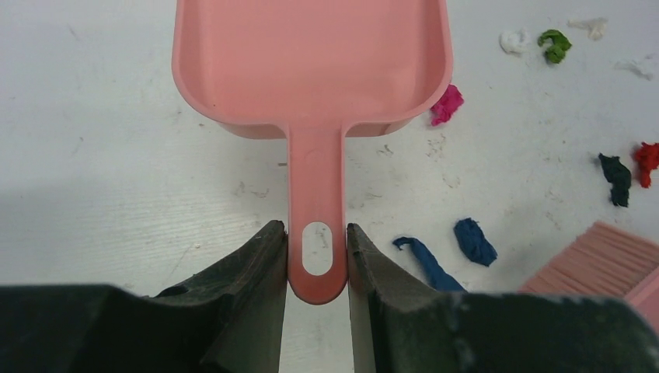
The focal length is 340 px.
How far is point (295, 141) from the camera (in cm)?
14.6
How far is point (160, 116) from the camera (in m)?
0.354
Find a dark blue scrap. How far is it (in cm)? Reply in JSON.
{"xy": [476, 248], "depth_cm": 39.4}
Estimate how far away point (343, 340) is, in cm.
35.5
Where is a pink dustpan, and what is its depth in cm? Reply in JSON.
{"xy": [308, 71], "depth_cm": 16.6}
